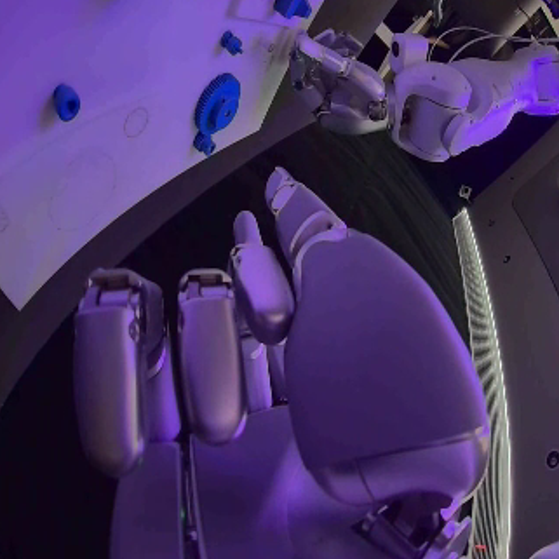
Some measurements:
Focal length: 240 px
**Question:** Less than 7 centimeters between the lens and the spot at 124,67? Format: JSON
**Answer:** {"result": false}

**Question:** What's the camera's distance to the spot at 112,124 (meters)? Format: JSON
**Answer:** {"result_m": 0.135}

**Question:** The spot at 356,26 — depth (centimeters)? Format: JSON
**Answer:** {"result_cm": 36.5}

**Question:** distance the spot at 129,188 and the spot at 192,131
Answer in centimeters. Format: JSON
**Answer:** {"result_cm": 8.3}

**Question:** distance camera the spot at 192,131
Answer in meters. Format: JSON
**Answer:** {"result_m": 0.229}

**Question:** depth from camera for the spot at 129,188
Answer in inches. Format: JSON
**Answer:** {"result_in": 7.9}

